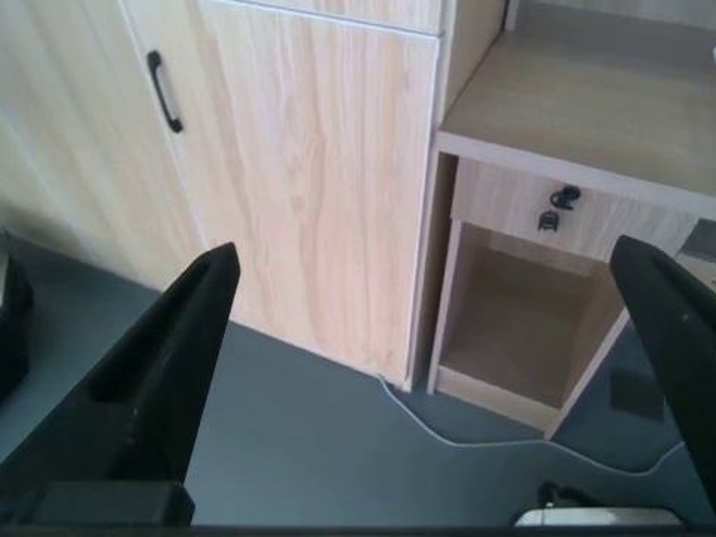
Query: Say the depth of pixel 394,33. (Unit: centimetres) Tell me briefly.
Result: 50.2 centimetres, roughly.
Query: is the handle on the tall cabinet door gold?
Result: no, the handle on the cabinet door is black.
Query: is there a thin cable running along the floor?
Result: yes, there is
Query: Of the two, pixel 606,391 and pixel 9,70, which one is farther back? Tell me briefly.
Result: Pixel 606,391 is further away.
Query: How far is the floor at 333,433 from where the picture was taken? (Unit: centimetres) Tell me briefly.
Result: Approximately 96.6 centimetres.
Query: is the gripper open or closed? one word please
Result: open
